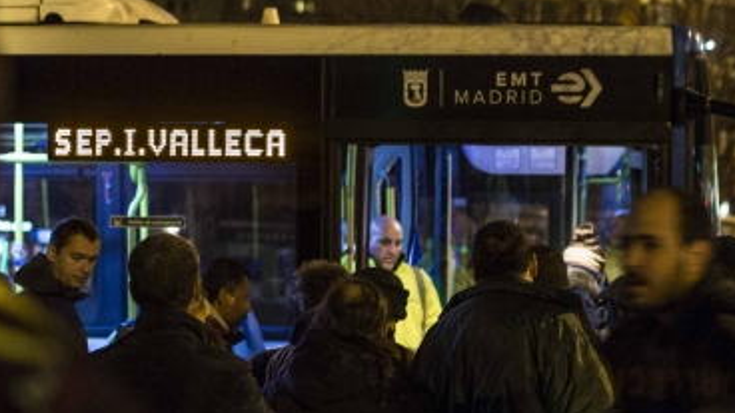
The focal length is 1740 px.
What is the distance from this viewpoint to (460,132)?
10508mm

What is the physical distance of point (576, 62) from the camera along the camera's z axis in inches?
416

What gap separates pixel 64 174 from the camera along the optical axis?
10386mm

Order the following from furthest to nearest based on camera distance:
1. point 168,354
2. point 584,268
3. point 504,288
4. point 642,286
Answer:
1. point 584,268
2. point 504,288
3. point 168,354
4. point 642,286

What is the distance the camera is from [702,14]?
39.6 metres

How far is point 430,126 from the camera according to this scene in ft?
34.7

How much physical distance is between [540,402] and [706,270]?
2.09 meters

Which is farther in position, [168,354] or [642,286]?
[168,354]

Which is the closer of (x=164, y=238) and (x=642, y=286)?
(x=642, y=286)

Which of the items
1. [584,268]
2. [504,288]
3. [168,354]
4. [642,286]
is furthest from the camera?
[584,268]

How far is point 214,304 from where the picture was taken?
7802 millimetres

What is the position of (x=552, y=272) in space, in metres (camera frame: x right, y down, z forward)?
(0.80, 0.28, 7.50)

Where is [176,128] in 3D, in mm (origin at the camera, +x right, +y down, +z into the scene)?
(-1160, -473, 10619)

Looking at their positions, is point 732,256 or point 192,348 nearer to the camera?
point 192,348

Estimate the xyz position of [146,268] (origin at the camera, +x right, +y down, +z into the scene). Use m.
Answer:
(-0.70, 0.20, 5.52)

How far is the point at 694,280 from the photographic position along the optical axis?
4.27 m

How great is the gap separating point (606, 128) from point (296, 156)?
188cm

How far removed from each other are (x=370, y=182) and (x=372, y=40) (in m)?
0.90

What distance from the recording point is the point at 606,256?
1027 centimetres

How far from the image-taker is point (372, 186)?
10593 mm

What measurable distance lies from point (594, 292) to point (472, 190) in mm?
1104

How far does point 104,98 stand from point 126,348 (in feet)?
17.7

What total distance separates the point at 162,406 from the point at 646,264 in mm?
1737
